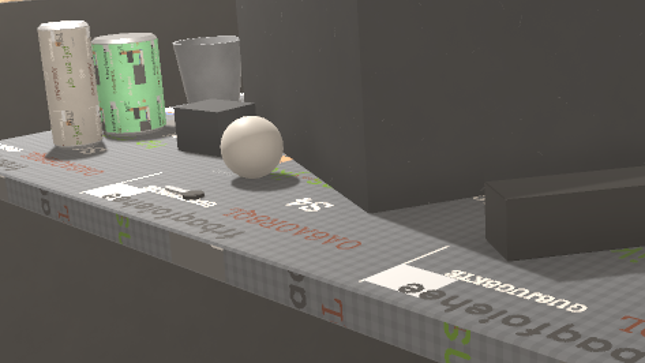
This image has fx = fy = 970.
the camera and point [479, 134] more than 51 cm apart? (yes/no)
Answer: yes
Which is the closer of the two, the ball located at [251, 146] or point [537, 229]?
Answer: point [537, 229]
As seen in the photo, which lies farther from the camera: the can located at [70, 83] or the block located at [597, 210]?
Answer: the can
Determine whether point [531, 130] or point [132, 340] is closer to the camera.
Answer: point [531, 130]
does point [311, 7] sit closer to the lens than point [186, 51] does
(yes/no)
Answer: yes
what depth is point [509, 100] at
Answer: 77.2 cm
